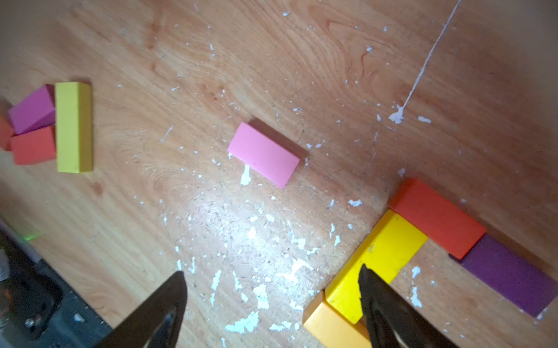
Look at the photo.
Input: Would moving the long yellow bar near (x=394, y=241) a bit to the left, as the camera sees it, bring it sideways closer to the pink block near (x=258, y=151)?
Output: yes
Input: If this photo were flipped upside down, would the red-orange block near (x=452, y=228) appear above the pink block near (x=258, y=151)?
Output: yes
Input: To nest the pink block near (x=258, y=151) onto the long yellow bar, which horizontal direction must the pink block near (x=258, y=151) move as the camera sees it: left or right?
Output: right
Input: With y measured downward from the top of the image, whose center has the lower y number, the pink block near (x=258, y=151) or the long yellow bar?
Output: the pink block
